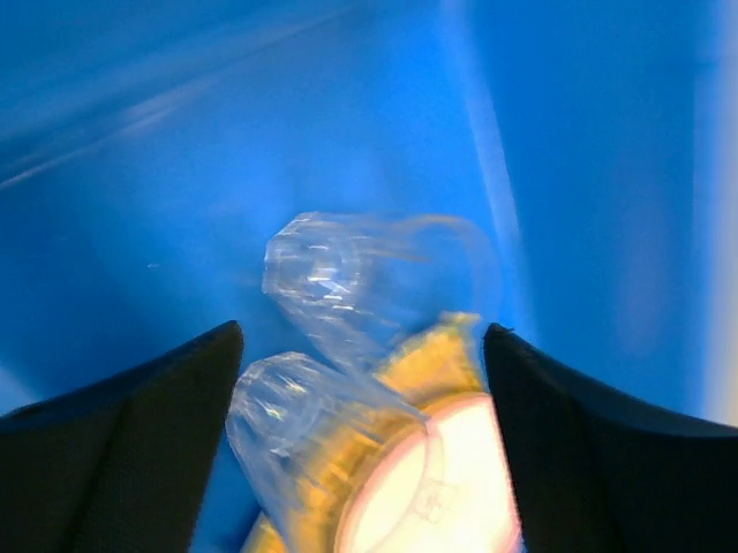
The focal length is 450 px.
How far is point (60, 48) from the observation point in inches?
6.69

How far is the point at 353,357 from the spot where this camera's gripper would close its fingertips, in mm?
147

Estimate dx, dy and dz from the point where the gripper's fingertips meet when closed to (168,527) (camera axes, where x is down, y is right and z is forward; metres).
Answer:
(0.037, -0.041, -0.049)

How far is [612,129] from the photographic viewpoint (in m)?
0.271

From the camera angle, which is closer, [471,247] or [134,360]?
[134,360]

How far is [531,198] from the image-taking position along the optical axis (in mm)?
339

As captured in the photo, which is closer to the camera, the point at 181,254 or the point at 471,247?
the point at 181,254

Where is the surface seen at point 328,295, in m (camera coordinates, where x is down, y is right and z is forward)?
(0.013, -0.031, 0.272)

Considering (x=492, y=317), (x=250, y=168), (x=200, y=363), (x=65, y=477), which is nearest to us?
(x=65, y=477)

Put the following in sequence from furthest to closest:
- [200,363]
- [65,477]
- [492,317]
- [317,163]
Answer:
1. [492,317]
2. [317,163]
3. [200,363]
4. [65,477]

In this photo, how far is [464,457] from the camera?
358 millimetres

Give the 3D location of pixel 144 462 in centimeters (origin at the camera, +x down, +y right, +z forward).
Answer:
(3.8, -4.7, 8.9)

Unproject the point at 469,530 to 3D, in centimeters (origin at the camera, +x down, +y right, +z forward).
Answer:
(21.7, 7.6, 37.8)

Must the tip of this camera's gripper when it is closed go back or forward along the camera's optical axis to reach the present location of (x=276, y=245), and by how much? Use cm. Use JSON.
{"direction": "forward", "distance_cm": 9.5}

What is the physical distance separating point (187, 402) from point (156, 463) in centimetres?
1.7

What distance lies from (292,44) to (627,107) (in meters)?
0.191

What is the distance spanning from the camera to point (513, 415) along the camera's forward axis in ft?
0.385

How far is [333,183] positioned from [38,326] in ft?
0.508

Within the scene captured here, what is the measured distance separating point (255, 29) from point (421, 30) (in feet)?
0.349

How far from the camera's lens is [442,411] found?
0.318 meters

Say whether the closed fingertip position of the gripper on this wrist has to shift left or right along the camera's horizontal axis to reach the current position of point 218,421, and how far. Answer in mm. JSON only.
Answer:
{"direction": "left", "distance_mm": 39}

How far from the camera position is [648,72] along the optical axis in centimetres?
24.2

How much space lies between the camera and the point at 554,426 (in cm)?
9.0

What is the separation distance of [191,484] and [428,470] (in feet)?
0.852

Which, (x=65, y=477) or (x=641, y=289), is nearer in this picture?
(x=65, y=477)

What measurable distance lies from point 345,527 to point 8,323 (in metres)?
0.222

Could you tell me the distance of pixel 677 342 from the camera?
12.84 inches
